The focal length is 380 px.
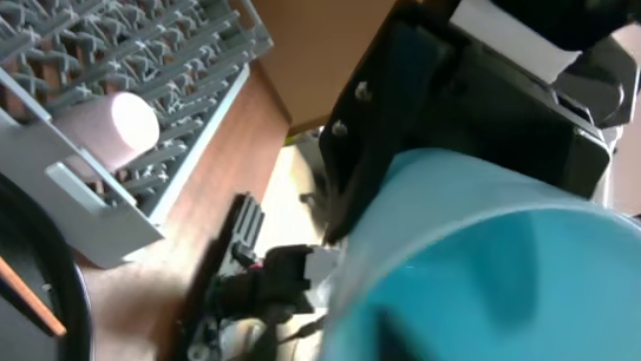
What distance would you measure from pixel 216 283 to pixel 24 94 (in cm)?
32.5

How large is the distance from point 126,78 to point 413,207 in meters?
0.486

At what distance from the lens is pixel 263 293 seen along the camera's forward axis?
47.7 cm

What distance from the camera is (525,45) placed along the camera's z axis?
0.485 ft

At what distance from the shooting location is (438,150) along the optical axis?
0.494ft

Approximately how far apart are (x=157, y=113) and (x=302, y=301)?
313mm

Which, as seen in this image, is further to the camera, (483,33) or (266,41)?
(266,41)

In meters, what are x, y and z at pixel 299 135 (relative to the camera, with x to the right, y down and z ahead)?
(-0.053, -0.114, 0.975)

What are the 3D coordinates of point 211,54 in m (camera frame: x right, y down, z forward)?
(-0.176, -0.204, 0.630)

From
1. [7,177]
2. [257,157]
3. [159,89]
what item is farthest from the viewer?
[257,157]

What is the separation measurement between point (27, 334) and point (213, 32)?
481mm

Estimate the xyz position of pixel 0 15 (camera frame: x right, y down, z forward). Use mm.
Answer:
(-308, -159, 379)

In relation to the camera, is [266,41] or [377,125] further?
[266,41]

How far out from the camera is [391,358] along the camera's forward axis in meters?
0.073

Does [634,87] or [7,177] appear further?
[7,177]

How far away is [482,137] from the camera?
154 millimetres

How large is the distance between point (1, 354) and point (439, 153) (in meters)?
0.382

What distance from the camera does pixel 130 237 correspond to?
377 mm

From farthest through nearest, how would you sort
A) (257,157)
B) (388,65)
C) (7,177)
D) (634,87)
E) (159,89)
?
(257,157) > (159,89) > (7,177) > (634,87) > (388,65)

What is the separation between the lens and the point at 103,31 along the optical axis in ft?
1.612

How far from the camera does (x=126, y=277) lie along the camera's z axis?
0.440m

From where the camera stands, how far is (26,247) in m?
0.350
